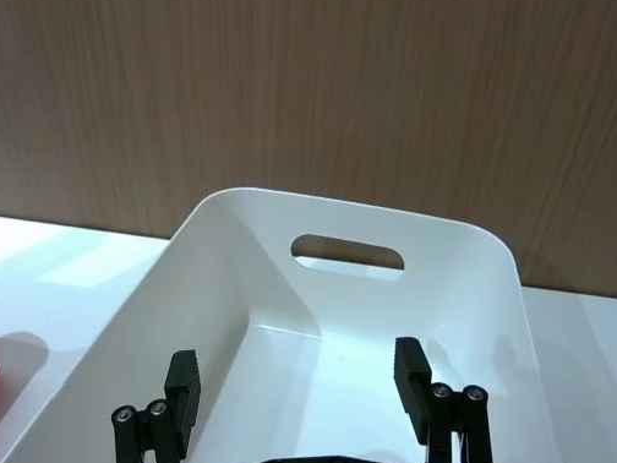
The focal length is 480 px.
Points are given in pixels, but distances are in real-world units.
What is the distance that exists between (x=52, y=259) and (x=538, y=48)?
0.43 m

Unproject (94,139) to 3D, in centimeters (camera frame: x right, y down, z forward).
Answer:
(-18.8, -8.2, 41.2)

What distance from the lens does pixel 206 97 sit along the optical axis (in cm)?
37.4

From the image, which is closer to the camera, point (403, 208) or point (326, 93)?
point (326, 93)

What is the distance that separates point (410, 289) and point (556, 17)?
0.654 ft

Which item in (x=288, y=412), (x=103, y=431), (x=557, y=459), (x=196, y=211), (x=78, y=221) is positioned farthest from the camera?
(x=78, y=221)

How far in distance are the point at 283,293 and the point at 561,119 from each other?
0.777 feet

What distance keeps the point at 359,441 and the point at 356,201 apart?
18.7 centimetres

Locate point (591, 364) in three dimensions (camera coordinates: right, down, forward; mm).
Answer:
(214, 100, 377)

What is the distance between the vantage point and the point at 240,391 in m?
0.34

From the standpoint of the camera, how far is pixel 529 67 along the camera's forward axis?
1.075 feet

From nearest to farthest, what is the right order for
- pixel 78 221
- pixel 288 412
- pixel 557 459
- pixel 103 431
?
pixel 557 459, pixel 103 431, pixel 288 412, pixel 78 221

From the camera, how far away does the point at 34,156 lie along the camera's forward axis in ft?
1.42

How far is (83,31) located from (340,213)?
0.24m

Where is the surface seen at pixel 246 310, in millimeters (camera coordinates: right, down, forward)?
(-49, 62, 380)

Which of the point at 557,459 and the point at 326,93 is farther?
the point at 326,93

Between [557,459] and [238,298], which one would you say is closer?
[557,459]

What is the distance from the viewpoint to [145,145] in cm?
40.9

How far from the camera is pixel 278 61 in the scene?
0.35 meters

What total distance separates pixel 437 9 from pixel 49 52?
29.9 centimetres

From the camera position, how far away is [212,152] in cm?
40.4

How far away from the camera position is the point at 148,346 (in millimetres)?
261

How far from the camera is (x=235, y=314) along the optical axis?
0.37 meters
